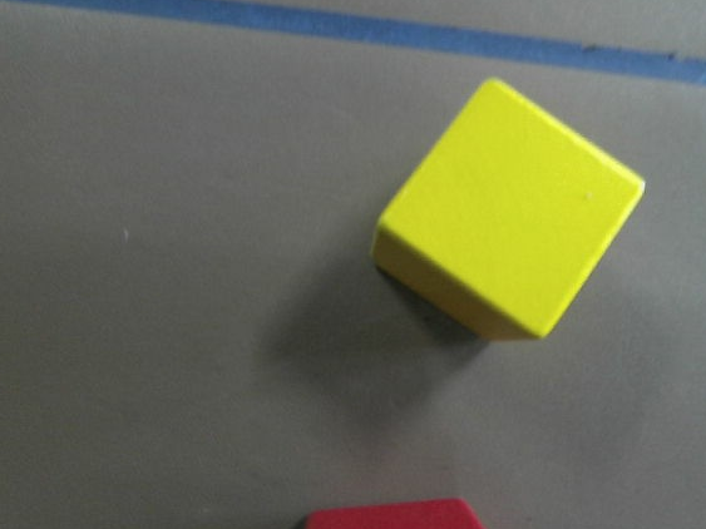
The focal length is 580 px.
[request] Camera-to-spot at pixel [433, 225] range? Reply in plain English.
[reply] From where the picture was taken, the spot at pixel [433, 225] is about 14.1cm away.
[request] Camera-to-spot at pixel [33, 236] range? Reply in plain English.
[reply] From the viewpoint of this photo, the spot at pixel [33, 236] is 19.0cm away.
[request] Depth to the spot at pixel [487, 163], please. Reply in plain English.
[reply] The camera is separated from the spot at pixel [487, 163] by 14.4cm.
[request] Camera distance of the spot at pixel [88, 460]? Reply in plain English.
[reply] The spot at pixel [88, 460] appears at a camera distance of 18.0cm.
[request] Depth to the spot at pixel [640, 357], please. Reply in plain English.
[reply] Relative to the camera, the spot at pixel [640, 357] sits at a depth of 18.6cm.
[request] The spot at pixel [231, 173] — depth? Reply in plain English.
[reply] The distance from the camera to the spot at pixel [231, 173] comes out to 19.3cm.
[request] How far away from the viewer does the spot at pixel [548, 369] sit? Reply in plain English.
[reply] The z-distance from the camera to the spot at pixel [548, 369] is 18.6cm.
